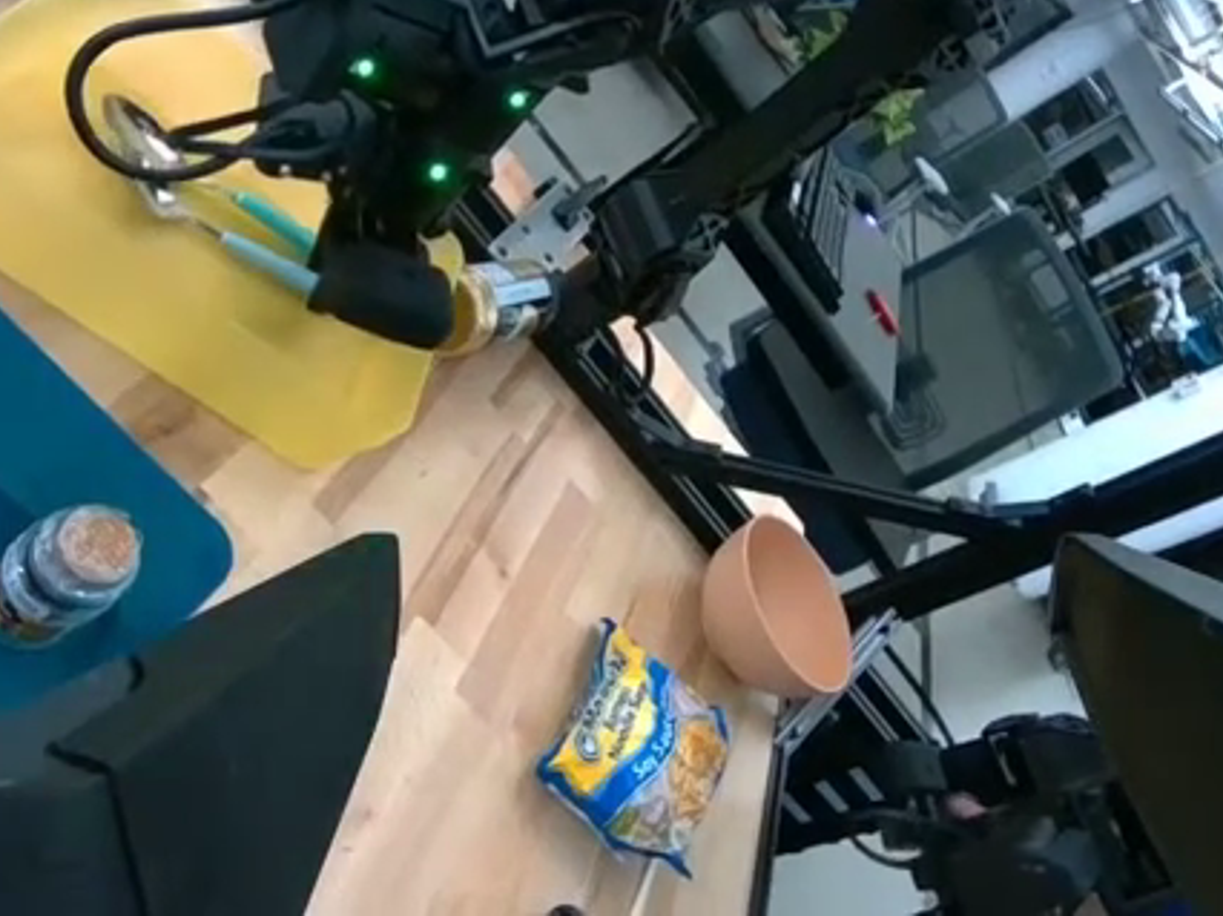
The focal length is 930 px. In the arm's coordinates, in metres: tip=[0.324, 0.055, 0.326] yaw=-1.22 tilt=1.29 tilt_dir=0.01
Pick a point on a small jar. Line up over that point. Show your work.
Small jar: pixel (61, 572)
Where the gripper would land: left of the picture
Gap right in the picture ≈ -0.007 m, ignoring height (the point only appears right of the landing spot because of the viewpoint)
Gap up in the picture ≈ 0.127 m
Picture right, in the arm's axes = (cos(yaw), sin(yaw)) = (cos(-1.22), sin(-1.22)) = (0.344, -0.939)
Picture up, in the arm's axes = (-sin(yaw), cos(yaw)) = (0.939, 0.344)
Move = gap right × picture right + gap up × picture up = -0.007 × (0.344, -0.939) + 0.127 × (0.939, 0.344) = (0.117, 0.050) m
Target = tip + move = (0.324, 0.055) + (0.117, 0.050) = (0.441, 0.105) m
Distance to move = √(0.117² + 0.050²) = 0.127 m
Lined up to begin with (within 0.02 m)? 0.127 ≥ 0.02, so no
